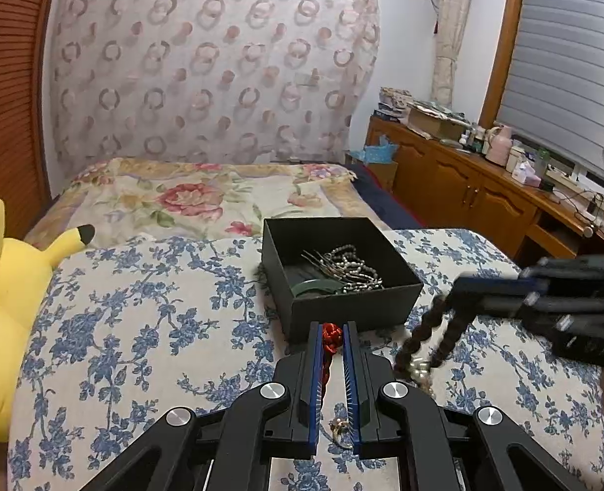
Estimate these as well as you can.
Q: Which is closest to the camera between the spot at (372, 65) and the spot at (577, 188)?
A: Of the spot at (372, 65) and the spot at (577, 188), the shallower in depth is the spot at (577, 188).
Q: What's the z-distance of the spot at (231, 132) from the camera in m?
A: The camera sees the spot at (231, 132) at a depth of 1.986 metres.
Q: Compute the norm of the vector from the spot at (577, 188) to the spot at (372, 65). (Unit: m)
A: The vector from the spot at (577, 188) to the spot at (372, 65) has a length of 1.664 metres.
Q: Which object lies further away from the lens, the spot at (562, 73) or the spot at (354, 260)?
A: Comparing how far the spot at (562, 73) and the spot at (354, 260) are from the camera, the farther is the spot at (562, 73).
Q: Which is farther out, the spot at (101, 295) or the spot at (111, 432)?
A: Of the spot at (101, 295) and the spot at (111, 432), the one farther from the camera is the spot at (101, 295).
